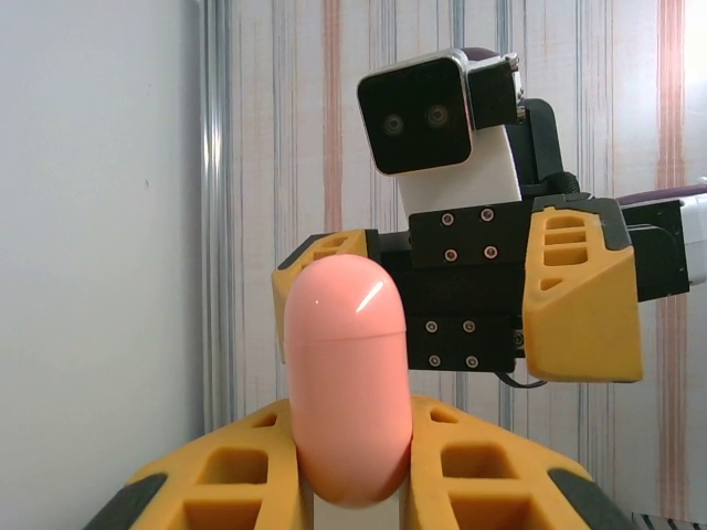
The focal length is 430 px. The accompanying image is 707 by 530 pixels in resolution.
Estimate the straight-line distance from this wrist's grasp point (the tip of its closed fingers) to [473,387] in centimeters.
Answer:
67.1

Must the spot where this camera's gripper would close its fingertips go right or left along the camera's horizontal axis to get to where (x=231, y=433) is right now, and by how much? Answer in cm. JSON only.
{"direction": "left", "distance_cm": 2.2}

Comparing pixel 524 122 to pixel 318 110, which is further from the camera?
pixel 318 110

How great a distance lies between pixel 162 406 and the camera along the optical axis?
824 millimetres

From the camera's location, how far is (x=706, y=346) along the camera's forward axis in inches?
23.72

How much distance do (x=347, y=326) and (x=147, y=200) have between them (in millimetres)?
813

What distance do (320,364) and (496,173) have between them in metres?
0.137

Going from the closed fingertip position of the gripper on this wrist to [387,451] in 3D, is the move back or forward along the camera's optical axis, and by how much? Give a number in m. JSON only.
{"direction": "back", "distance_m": 0.023}

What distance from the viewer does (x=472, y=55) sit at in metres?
0.165

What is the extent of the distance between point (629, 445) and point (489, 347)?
633 millimetres

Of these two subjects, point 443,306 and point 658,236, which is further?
point 658,236

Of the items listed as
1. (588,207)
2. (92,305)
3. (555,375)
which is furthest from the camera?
(92,305)

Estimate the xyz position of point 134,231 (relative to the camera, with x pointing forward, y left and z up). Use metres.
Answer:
(0.753, 0.378, 0.054)

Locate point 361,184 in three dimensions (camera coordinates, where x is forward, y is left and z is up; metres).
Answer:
(0.776, -0.023, 0.139)

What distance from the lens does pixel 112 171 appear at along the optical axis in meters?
0.709

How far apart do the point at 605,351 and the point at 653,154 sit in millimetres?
672

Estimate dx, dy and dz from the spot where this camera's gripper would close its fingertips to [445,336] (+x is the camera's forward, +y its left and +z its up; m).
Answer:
(0.086, -0.040, 0.003)

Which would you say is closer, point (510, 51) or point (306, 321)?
point (306, 321)

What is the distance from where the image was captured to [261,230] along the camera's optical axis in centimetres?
84.3

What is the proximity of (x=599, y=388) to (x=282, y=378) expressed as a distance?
0.542 metres

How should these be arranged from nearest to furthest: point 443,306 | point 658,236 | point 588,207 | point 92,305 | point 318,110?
point 588,207
point 443,306
point 658,236
point 92,305
point 318,110

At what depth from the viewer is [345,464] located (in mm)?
69

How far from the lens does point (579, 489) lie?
0.061 metres

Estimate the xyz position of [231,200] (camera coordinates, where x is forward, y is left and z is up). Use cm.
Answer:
(86.5, 23.6, 12.4)

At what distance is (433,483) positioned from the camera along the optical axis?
2.50 inches

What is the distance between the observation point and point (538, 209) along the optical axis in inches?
6.10

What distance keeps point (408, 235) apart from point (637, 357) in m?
0.106
